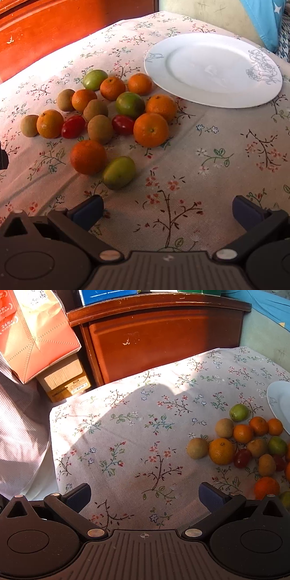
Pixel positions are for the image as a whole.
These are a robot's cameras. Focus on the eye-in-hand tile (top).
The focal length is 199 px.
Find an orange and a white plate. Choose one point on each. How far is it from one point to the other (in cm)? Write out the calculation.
Orange: pixel (88, 157), depth ≈ 15.8 cm
White plate: pixel (213, 70), depth ≈ 26.3 cm
Gap across the image ≈ 18.0 cm
Depth gap = 26.3 - 15.8 = 10.5 cm
Distance = sqrt(gap across the image^2 + depth gap^2) = sqrt(18.0^2 + 10.5^2) = 20.8 cm
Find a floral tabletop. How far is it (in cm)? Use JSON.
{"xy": [276, 157], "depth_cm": 18.4}
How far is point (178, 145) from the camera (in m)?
0.193
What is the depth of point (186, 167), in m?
0.178
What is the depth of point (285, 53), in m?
0.362
